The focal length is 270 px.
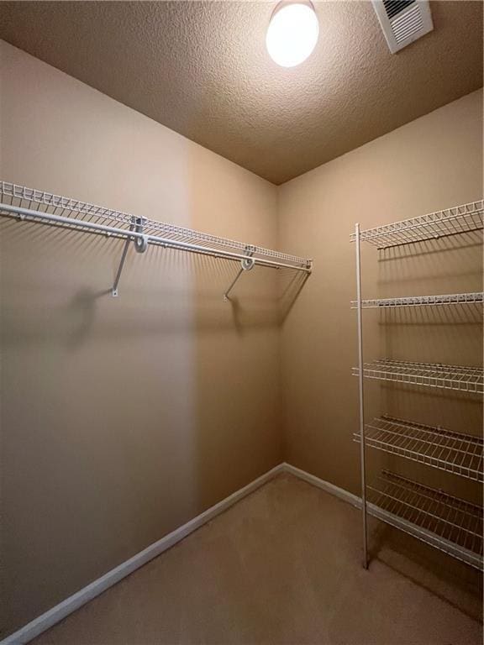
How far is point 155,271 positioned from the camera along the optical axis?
1534 mm

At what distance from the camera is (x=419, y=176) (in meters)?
1.58

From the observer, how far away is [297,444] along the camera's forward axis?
2.23 m

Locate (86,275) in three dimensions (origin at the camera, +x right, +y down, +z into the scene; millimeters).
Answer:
(-750, -229, 1299)

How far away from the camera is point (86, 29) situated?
107 cm

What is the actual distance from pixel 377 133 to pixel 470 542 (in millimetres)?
2406

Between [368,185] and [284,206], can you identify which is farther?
[284,206]

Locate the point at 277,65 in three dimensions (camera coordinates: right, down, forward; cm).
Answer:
(16, -117, 122)

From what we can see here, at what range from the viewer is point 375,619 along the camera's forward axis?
1.18 m

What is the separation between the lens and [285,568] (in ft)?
4.74

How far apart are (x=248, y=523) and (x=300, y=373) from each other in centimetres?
108

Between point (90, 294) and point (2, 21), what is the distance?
1.07 m

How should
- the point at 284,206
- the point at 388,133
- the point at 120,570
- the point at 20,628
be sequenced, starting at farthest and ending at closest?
the point at 284,206 → the point at 388,133 → the point at 120,570 → the point at 20,628

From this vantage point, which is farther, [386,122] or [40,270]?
[386,122]

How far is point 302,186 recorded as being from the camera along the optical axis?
2137 millimetres

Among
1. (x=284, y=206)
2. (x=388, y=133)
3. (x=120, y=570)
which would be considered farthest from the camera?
(x=284, y=206)

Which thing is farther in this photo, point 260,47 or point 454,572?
point 454,572

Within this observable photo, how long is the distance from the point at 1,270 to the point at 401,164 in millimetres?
2162

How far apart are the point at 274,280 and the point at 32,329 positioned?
1.64 meters

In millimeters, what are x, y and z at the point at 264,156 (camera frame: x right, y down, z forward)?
(158, -1174, 1909)

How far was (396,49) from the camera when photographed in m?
1.15

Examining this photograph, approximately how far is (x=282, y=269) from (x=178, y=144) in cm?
114

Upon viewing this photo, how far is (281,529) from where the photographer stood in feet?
5.58
